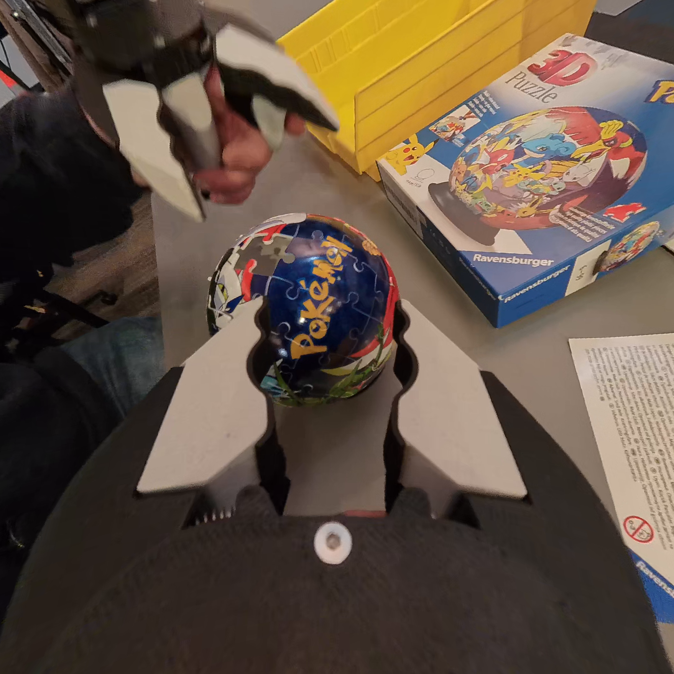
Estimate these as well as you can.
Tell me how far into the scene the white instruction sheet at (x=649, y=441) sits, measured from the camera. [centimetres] ~18.2 centimetres
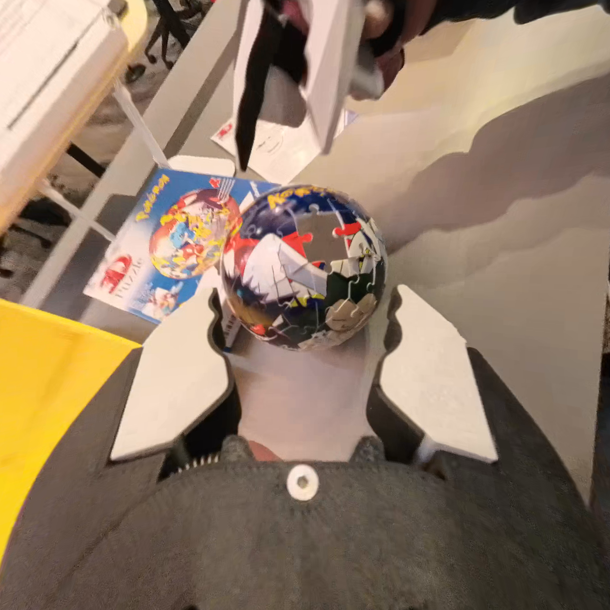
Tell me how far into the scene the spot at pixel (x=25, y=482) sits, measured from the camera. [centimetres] ~30.2 centimetres
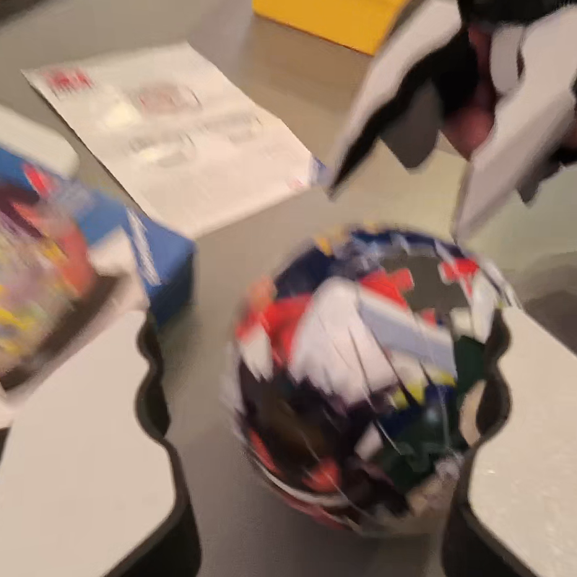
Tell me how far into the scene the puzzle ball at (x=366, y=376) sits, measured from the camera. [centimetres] ~15.2 centimetres
